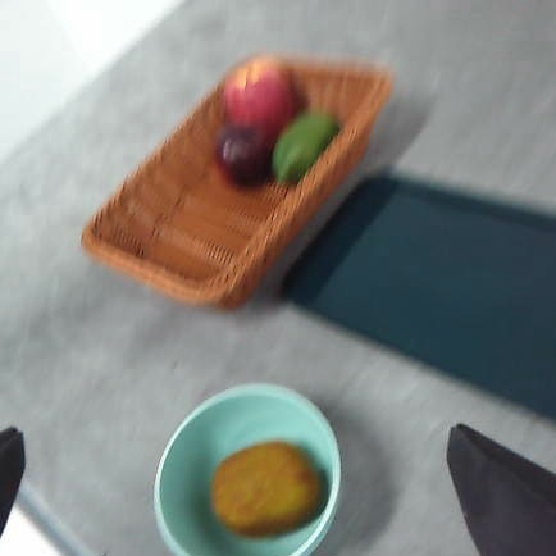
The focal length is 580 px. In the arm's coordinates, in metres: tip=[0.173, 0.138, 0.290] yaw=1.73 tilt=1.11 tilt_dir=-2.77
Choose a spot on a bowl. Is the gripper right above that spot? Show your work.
Bowl: pixel (249, 429)
Where the gripper would land: below the image
Offset right in the image ≈ -0.090 m
Offset up in the image ≈ 0.141 m
Image right, in the arm's axes = (cos(yaw), sin(yaw)) = (cos(1.73), sin(1.73)) = (-0.159, 0.987)
Image up, in the arm's axes = (-sin(yaw), cos(yaw)) = (-0.987, -0.159)
Move = offset right × image right + offset up × image up = -0.090 × (-0.159, 0.987) + 0.141 × (-0.987, -0.159) = (-0.125, -0.111) m
New position = tip + move = (0.173, 0.138) + (-0.125, -0.111) = (0.048, 0.027) m
Distance to move = √((-0.125)² + (-0.111)²) = 0.167 m
Lined up (within 0.02 m)? 0.167 ≥ 0.02, so no
